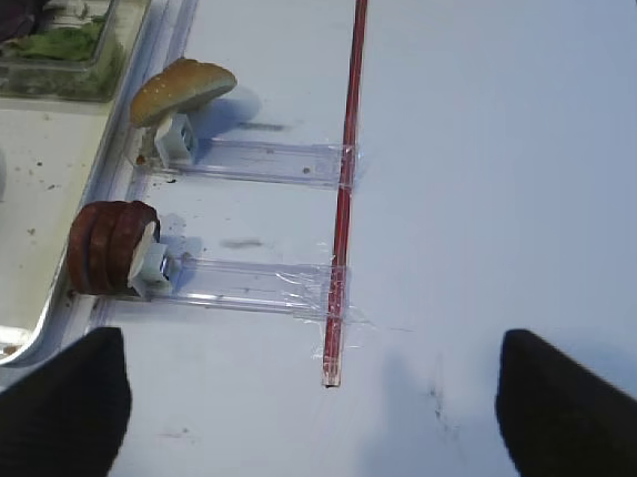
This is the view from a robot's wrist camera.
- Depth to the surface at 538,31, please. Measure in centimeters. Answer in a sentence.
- The surface at 538,31 sits 50.9 cm from the camera.
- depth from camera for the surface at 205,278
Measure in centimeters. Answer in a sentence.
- The distance between the lens and the surface at 205,278 is 40.1 cm.
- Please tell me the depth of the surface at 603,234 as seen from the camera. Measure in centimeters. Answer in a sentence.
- The surface at 603,234 sits 41.8 cm from the camera.
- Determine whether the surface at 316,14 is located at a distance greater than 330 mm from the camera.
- yes
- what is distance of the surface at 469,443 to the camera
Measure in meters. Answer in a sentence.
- The surface at 469,443 sits 0.353 m from the camera.
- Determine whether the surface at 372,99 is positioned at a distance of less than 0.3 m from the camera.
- no
